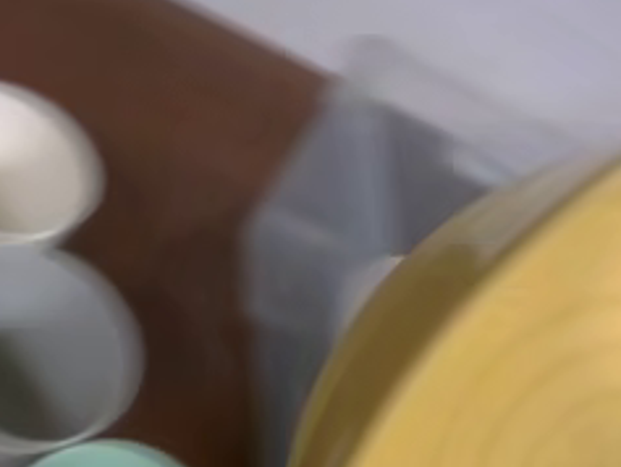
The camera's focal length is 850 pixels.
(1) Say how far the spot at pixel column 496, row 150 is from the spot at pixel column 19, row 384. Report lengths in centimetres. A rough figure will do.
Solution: 28 centimeters
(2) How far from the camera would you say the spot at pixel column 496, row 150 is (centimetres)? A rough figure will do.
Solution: 48 centimeters
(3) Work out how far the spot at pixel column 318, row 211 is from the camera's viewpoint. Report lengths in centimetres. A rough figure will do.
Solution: 41 centimeters
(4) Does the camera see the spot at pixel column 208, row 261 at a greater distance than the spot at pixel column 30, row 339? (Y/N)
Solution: Y
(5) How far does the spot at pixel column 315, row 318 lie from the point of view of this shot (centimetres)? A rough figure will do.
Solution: 39 centimeters
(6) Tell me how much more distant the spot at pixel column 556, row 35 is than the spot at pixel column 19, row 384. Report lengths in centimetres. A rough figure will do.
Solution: 28 centimeters
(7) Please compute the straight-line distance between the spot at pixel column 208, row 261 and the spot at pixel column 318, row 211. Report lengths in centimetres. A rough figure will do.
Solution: 9 centimeters
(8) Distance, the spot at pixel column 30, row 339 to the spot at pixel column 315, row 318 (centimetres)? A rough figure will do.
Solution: 12 centimeters
